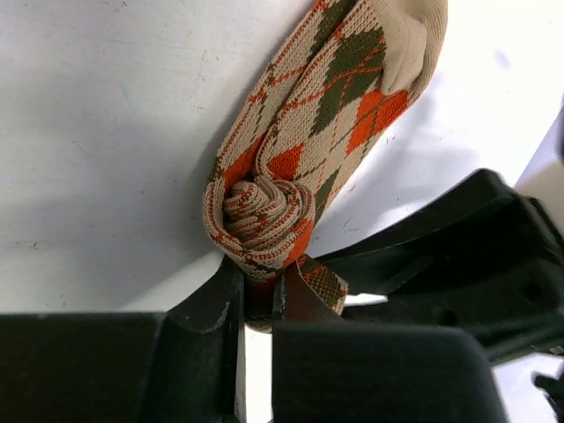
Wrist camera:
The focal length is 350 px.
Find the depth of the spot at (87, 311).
5.0 in
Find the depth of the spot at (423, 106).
8.6 in
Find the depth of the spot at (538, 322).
5.1 in
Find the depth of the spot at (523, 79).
12.7 in
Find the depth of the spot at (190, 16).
3.9 in
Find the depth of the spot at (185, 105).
4.4 in
